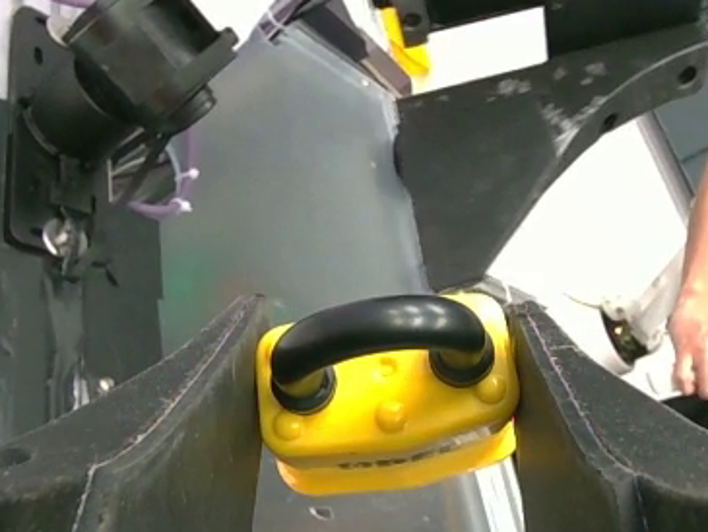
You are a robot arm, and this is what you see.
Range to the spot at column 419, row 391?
0.096 meters, roughly.

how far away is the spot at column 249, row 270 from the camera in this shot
Maybe 0.642 meters.

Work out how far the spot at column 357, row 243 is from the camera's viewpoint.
It's about 0.800 meters away.

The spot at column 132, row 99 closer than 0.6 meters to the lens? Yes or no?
Yes

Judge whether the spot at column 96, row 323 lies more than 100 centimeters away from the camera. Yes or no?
No

